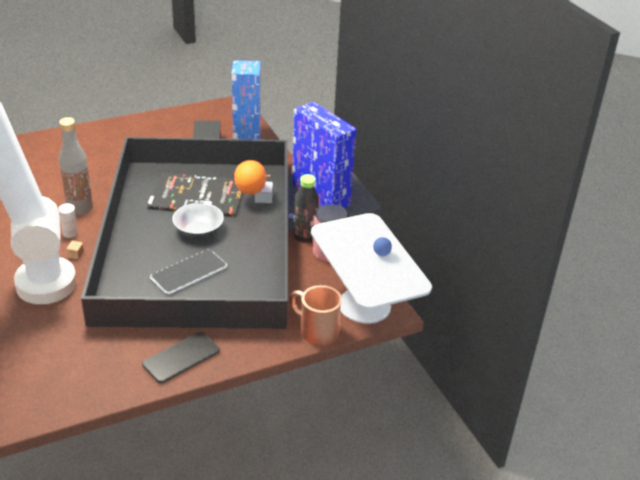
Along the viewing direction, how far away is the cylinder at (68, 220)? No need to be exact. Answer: about 6 feet
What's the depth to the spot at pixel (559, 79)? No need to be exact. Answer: about 6 feet
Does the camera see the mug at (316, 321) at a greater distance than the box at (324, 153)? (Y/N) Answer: N
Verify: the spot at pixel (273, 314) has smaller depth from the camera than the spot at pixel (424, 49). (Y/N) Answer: Y
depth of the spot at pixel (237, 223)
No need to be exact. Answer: about 7 feet
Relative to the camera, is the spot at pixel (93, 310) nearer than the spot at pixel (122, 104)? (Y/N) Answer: Y
